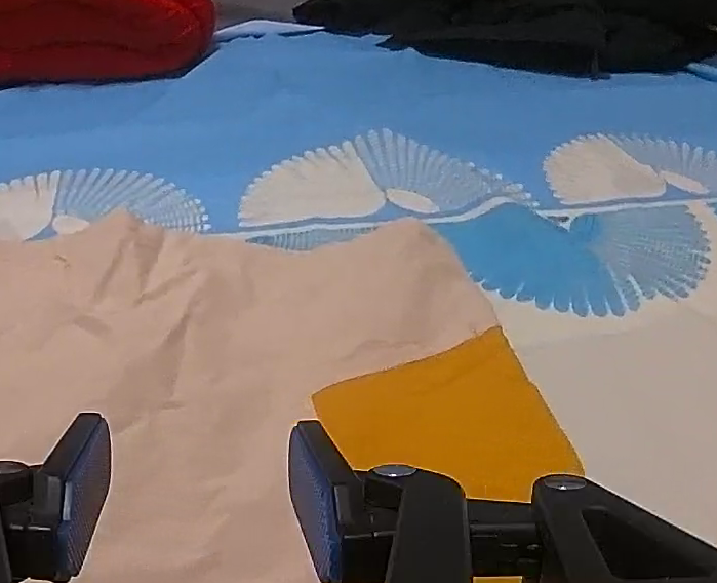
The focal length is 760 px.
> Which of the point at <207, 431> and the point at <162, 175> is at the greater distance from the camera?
the point at <162, 175>
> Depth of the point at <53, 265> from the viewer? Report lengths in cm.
47 centimeters
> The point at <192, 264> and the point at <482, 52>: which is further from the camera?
the point at <482, 52>
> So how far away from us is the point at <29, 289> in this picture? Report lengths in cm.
44 centimeters
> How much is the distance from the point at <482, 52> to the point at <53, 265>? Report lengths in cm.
77 centimeters
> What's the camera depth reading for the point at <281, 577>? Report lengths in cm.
33 centimeters
